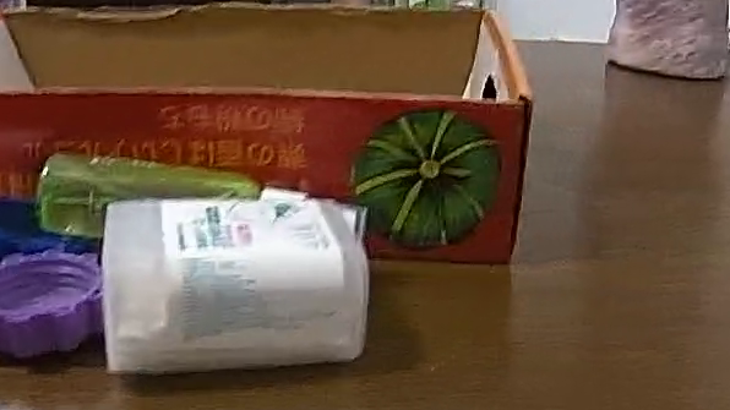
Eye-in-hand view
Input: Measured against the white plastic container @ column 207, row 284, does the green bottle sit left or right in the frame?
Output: left
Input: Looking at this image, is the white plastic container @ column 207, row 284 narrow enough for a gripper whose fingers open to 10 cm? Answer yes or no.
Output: yes
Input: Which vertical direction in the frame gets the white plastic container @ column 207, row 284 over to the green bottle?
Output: up
